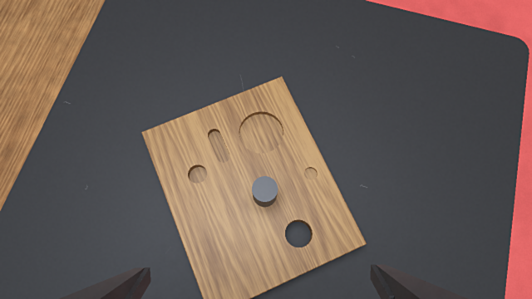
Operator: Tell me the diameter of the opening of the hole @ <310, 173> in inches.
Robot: 0.4
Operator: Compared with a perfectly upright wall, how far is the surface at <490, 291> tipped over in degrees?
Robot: 90
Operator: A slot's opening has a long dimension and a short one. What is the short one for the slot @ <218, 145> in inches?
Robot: 0.5
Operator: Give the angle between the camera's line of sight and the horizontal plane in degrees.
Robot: 73
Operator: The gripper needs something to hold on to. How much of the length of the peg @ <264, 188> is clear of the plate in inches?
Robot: 1.0
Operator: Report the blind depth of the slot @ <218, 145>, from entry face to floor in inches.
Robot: 0.3
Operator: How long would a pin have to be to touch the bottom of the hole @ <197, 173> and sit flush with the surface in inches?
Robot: 0.3
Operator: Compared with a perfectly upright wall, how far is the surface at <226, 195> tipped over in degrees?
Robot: 90
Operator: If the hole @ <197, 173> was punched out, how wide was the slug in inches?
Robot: 0.7
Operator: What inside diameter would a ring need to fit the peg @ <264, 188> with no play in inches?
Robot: 0.8
